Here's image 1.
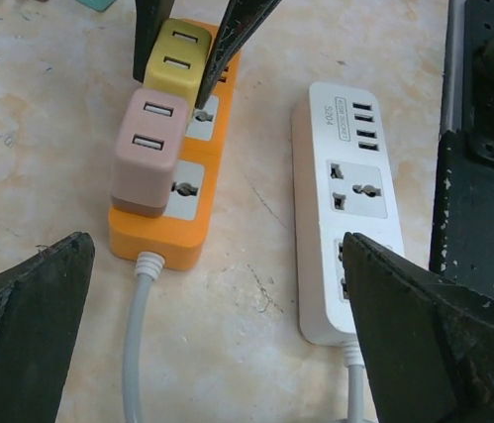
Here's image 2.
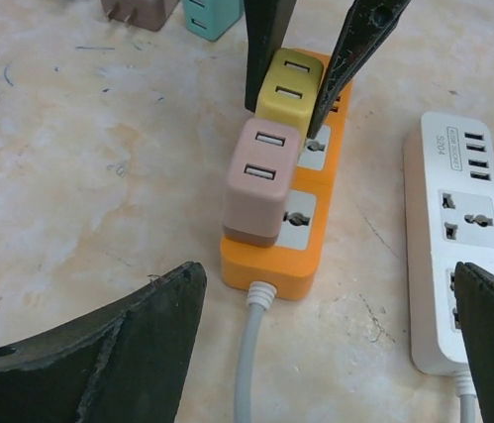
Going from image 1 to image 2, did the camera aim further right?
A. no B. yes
A
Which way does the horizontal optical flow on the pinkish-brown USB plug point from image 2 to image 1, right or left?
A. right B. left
B
